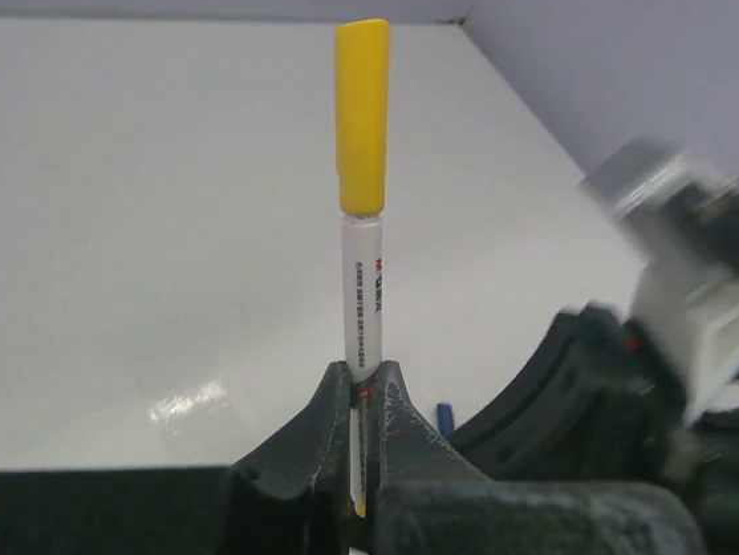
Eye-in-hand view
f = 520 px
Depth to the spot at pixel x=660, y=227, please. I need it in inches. approximately 5.2 in
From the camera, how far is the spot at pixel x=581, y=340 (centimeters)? approximately 16.1 cm
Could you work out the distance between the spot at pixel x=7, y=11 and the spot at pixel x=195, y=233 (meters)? approximately 0.286 m
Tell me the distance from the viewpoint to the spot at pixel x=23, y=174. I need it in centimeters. approximately 37.6 cm
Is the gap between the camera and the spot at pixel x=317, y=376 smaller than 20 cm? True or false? false
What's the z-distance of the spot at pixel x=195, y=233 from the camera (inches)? approximately 15.7 in
